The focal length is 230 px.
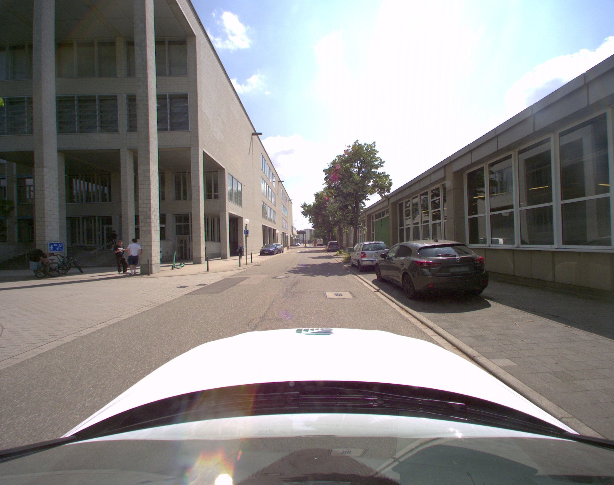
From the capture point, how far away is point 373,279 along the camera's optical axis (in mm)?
8996

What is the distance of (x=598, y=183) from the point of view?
691 inches

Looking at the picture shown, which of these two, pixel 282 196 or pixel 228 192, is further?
pixel 282 196

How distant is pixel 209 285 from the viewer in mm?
9198

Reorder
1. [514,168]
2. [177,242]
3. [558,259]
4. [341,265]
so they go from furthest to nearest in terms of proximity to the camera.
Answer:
[177,242], [341,265], [514,168], [558,259]

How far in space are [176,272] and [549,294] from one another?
1509 centimetres

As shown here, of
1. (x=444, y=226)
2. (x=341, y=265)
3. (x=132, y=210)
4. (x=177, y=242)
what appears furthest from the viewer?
(x=177, y=242)

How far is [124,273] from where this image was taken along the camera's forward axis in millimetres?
12707

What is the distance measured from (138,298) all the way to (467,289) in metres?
9.37

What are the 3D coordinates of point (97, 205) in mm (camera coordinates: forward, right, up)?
(22953, -21366, 3536)

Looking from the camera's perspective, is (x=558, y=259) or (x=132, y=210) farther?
(x=132, y=210)

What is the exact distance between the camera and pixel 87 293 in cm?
792

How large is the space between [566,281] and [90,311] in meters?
12.0

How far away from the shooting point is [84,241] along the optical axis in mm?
23420

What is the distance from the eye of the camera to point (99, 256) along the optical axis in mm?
19128

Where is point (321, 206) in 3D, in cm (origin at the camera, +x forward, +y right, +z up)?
(3866, 168, 583)

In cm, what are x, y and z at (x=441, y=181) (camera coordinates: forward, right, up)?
(1134, 643, 293)

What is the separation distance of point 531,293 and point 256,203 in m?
33.8

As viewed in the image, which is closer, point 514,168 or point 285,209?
point 514,168

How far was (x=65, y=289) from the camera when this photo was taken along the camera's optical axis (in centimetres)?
862

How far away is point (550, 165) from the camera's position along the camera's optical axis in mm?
6194

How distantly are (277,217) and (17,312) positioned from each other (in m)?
52.3

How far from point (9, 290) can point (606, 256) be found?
1784 cm
